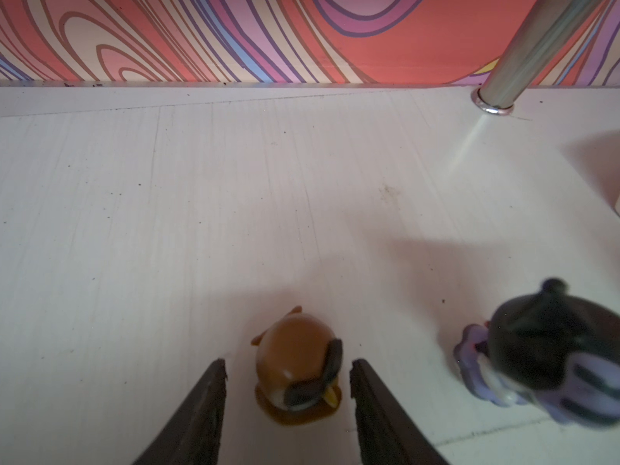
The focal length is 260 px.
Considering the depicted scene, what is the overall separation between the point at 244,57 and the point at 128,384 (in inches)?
12.95

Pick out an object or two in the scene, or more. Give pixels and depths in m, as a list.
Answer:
- brown figurine [293, 347]: 0.074 m

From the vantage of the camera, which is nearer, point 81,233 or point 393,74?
point 81,233

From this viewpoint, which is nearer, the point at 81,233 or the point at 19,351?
the point at 19,351

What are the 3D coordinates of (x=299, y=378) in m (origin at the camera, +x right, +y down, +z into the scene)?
(-0.003, 0.037, 0.071)

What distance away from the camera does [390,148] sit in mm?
179

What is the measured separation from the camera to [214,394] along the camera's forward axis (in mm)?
78

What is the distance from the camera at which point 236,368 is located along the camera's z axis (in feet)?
0.35

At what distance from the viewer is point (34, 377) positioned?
9.5 cm

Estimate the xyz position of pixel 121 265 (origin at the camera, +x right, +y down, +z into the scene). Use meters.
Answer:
(-0.092, 0.015, 0.119)

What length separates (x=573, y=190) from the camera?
0.18 m

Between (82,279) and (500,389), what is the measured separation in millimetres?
179

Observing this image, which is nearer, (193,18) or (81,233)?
(81,233)

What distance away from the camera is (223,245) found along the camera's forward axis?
5.17 inches

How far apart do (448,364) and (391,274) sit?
0.04 m

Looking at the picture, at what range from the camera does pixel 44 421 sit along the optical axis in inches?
3.52

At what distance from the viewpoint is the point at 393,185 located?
16.4cm
